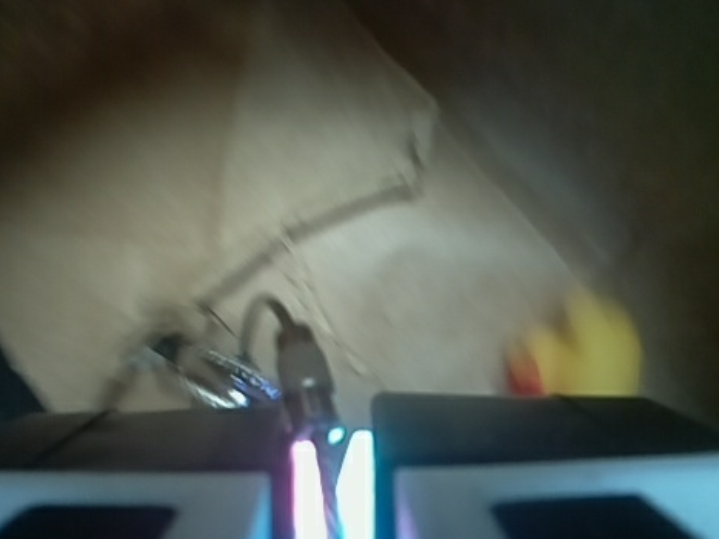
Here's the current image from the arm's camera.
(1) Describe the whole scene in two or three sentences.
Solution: A blurry, dimly lit view looks past two dark and pale gripper jaws toward a light brown surface. A cable with a dark connector and a shiny metallic object are near the jaws, and a yellow object with a red part is on the right. Bright pink and cyan light shows between the jaws.
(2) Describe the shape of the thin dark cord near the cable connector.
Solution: It bends over in a curved hook or arch.
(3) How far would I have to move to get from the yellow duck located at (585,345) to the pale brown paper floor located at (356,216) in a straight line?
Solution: Around 0.082 metres
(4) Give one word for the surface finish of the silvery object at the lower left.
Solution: Shiny
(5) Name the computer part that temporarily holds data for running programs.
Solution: RAM (random-access memory)
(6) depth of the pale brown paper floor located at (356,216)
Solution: Around 0.160 metres
